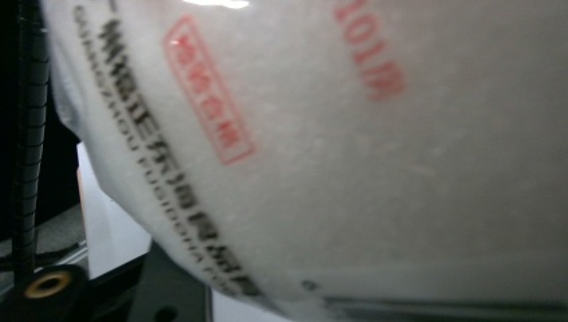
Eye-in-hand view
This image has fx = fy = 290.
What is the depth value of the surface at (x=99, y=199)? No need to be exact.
27cm
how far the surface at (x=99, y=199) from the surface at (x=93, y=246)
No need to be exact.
5cm
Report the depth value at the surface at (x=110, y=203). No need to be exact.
27cm
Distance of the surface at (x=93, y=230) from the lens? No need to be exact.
25cm
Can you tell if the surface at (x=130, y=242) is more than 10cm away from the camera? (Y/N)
Y
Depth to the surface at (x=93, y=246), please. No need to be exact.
24cm
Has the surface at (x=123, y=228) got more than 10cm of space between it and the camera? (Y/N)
Y
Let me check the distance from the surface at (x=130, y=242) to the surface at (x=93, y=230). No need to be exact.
5cm
